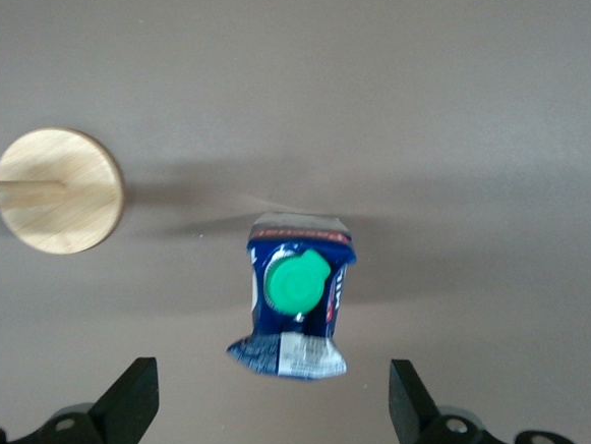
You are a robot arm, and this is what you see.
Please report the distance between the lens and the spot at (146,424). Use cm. 14.2 centimeters.
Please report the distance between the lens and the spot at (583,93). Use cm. 38.3 centimeters.
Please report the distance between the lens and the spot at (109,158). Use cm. 38.8 centimeters.
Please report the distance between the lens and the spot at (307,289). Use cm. 20.8 centimeters.
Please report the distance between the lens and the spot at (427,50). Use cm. 38.0 centimeters.
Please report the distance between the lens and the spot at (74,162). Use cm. 38.5 centimeters.
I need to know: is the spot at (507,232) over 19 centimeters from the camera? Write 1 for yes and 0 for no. 1
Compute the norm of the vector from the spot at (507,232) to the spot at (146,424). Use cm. 37.9 centimeters.
